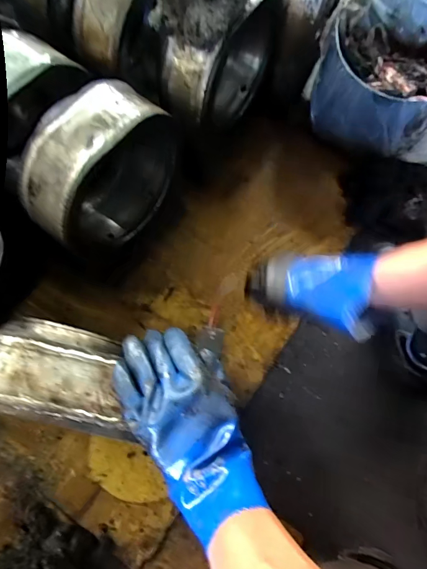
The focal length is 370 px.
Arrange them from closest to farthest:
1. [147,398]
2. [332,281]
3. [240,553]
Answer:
[240,553]
[147,398]
[332,281]

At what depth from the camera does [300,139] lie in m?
0.835

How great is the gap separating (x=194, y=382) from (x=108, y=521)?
34.3 cm

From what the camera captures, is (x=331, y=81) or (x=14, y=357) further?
(x=331, y=81)

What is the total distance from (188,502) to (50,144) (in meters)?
0.400

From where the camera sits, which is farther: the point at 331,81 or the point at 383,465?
the point at 331,81

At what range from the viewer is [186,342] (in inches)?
16.65

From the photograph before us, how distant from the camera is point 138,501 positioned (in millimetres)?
569

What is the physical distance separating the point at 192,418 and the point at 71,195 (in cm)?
28.0

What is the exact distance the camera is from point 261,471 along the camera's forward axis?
1.941 feet

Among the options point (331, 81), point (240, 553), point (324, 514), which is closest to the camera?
point (240, 553)

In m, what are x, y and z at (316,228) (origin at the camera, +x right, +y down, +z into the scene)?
(0.205, -0.112, 0.736)

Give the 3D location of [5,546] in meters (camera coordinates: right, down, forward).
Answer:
(-0.309, 0.389, 0.547)

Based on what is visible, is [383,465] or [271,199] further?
[271,199]

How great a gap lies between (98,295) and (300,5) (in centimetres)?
61.3

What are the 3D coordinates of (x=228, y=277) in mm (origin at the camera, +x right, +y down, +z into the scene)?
(29, -13, 695)

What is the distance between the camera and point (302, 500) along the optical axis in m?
0.584

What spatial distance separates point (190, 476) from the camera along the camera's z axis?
1.128 feet

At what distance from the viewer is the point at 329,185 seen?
0.778 metres

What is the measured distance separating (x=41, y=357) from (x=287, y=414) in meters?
0.412

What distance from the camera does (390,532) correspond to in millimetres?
576

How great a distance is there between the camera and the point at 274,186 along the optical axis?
762 mm

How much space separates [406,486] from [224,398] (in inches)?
17.02
